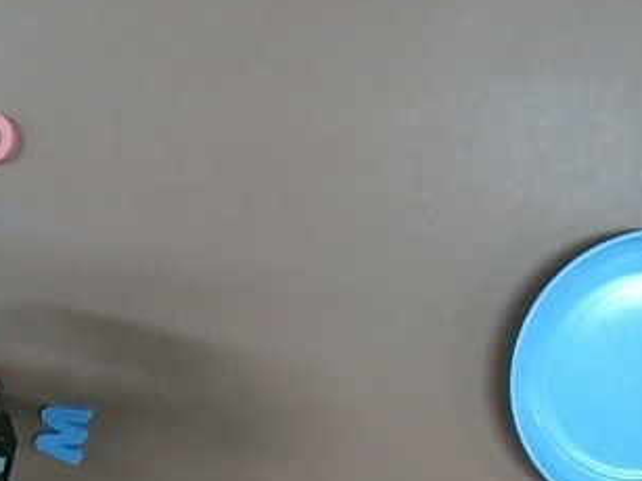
range the spot at (563, 21) to the blue plate at (628, 415) ... 264 millimetres.
3D distance between the spot at (287, 95) and the spot at (78, 72) ... 132 millimetres.
the blue plate at (628, 415) distance to camera ... 533 millimetres.
viewer distance to the spot at (84, 105) ... 529 millimetres.
camera depth of the spot at (450, 42) ... 526 millimetres.
measured depth of the spot at (471, 49) ... 526 millimetres.
